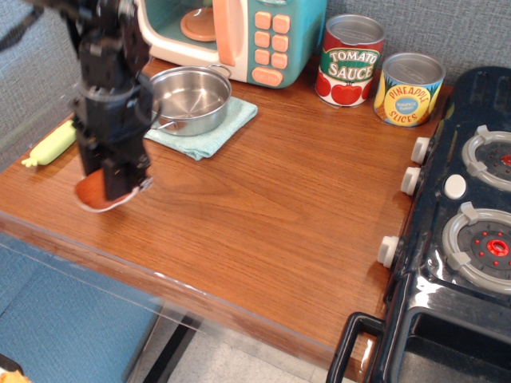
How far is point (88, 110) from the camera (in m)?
0.38
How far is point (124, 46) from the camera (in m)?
0.33
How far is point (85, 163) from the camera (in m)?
0.42
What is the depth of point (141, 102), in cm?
38.4
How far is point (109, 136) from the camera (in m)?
0.38
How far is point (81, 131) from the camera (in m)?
0.41
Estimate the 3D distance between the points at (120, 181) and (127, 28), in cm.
12.8
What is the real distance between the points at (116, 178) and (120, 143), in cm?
2.9
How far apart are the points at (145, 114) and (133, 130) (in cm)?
1.6
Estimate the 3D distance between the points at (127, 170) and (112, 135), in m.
0.03
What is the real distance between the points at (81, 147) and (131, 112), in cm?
6.3
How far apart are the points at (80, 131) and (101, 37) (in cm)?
10.6
